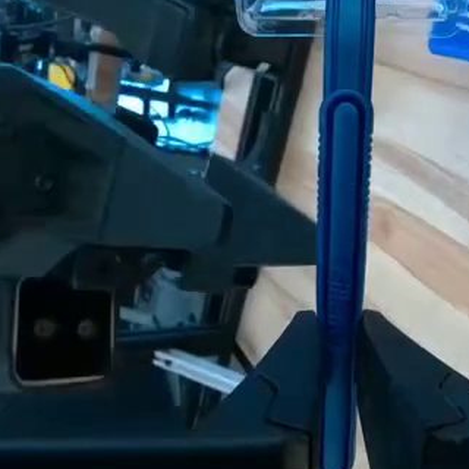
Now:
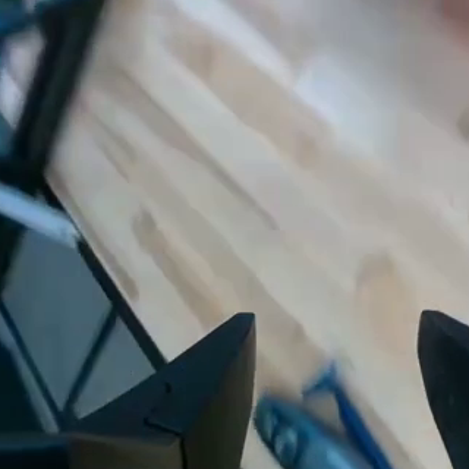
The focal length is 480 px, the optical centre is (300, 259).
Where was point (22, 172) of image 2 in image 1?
[217, 341]
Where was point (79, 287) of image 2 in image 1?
hidden
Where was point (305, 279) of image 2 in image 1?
out of view
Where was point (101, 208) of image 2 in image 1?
hidden
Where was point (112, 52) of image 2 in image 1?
hidden
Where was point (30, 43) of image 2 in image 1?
hidden
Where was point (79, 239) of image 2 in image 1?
hidden
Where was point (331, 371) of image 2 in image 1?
out of view
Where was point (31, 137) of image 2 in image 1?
[222, 307]
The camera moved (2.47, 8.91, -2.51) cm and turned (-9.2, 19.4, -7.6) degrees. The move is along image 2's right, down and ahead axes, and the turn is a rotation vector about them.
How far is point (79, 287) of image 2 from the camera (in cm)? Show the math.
In image 1: hidden, so can't triangulate
Depth by eye: about 56.0 cm
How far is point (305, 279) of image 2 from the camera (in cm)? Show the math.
In image 1: out of view, so can't triangulate
Depth by eye: about 36.6 cm
